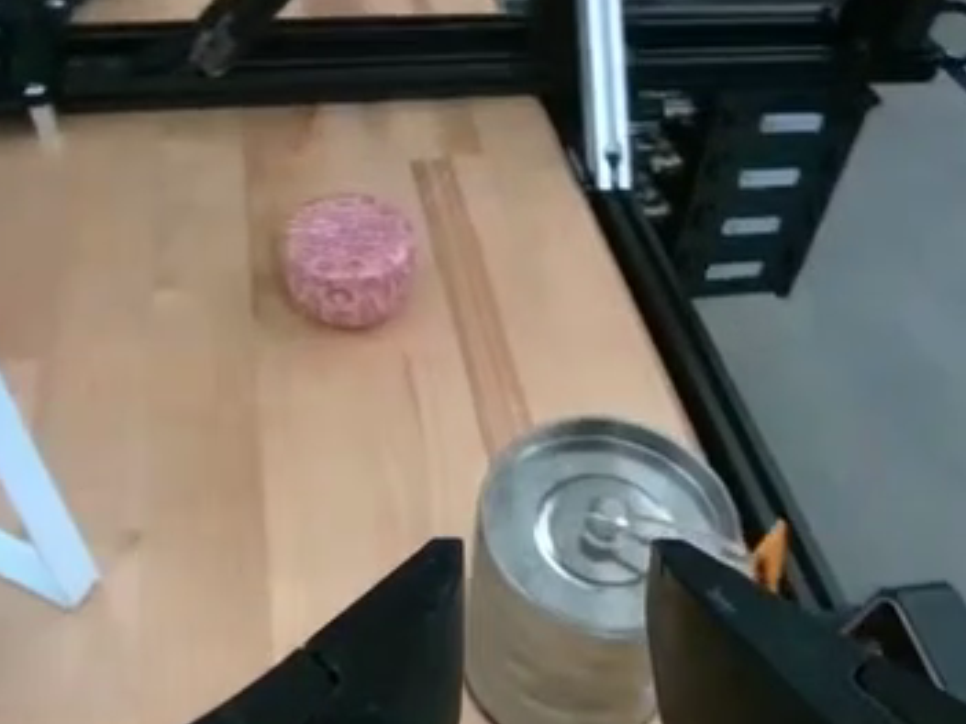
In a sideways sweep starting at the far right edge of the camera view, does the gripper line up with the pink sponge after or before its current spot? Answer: after
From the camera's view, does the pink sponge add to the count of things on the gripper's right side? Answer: no
